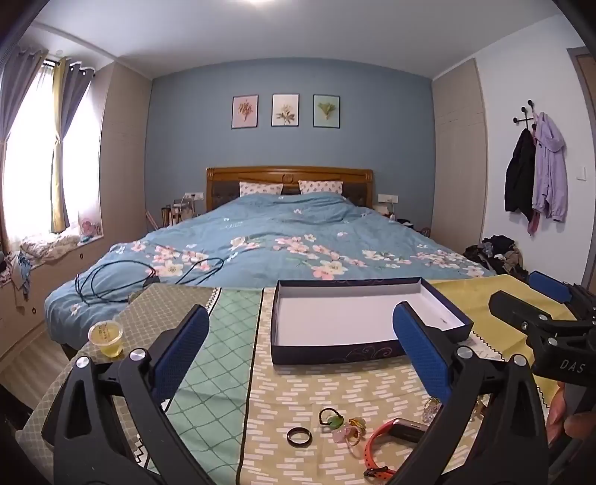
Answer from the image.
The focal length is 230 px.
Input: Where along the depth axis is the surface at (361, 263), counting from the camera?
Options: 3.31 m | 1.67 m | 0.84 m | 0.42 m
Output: 0.84 m
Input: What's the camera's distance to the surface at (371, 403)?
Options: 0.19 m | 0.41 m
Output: 0.19 m
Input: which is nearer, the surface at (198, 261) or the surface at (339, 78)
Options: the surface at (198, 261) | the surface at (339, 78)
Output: the surface at (198, 261)
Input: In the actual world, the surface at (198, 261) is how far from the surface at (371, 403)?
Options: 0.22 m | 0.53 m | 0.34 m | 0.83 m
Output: 0.83 m
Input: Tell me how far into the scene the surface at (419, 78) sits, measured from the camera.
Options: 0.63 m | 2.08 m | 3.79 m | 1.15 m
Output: 2.08 m
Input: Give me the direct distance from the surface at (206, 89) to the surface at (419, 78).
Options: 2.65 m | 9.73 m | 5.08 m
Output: 2.65 m
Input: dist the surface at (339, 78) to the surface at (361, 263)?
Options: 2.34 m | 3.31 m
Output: 2.34 m
